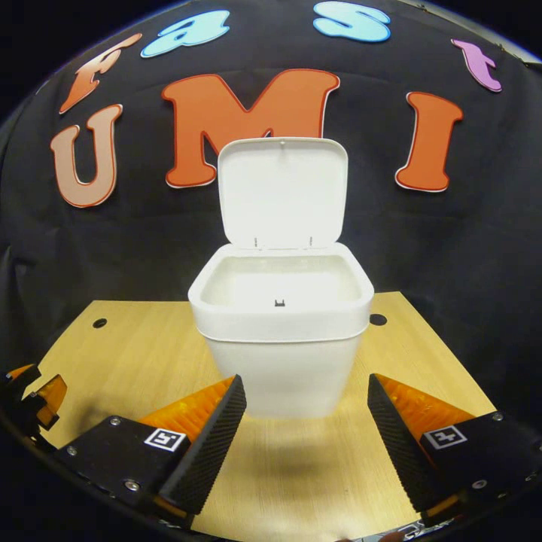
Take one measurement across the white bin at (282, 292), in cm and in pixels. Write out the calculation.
Physical size ~ 19.9 cm
Edges: (197, 277), (366, 277)
Size in the image = 366 - 197 = 169 px
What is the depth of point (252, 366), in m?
0.26
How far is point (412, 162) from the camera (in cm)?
45.3
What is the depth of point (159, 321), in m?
0.58
